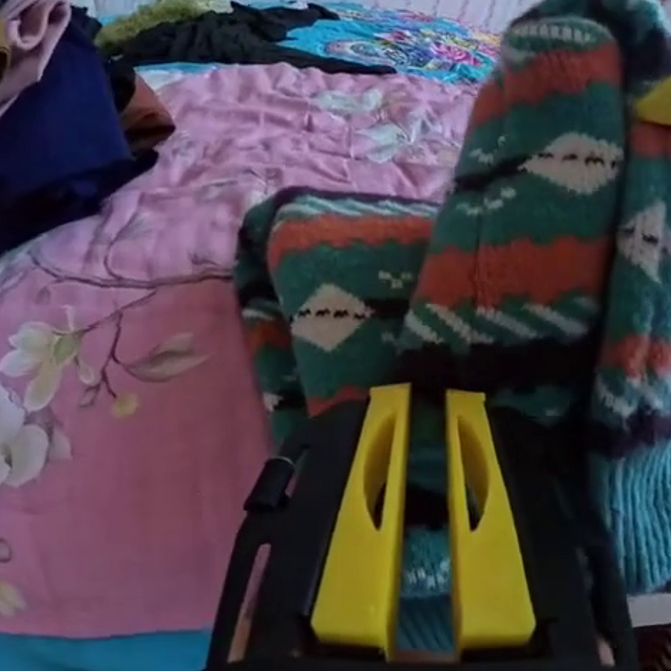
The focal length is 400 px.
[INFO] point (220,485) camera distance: 22.0 centimeters.
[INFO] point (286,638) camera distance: 5.6 centimeters.
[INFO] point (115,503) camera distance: 21.0 centimeters.
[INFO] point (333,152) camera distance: 46.0 centimeters.
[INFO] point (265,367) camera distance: 25.0 centimeters.
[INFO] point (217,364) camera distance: 26.5 centimeters.
